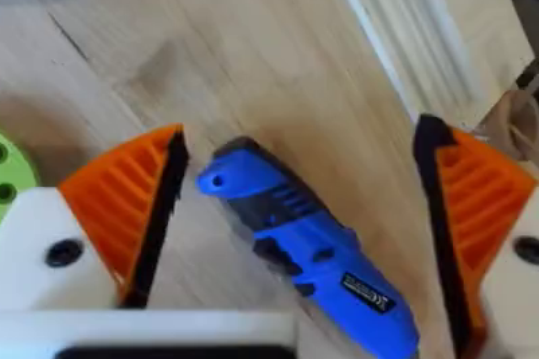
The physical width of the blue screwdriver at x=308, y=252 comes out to 50mm.
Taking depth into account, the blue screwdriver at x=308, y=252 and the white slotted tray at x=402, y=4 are 201mm apart.
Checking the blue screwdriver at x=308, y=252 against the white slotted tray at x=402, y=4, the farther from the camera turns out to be the white slotted tray.
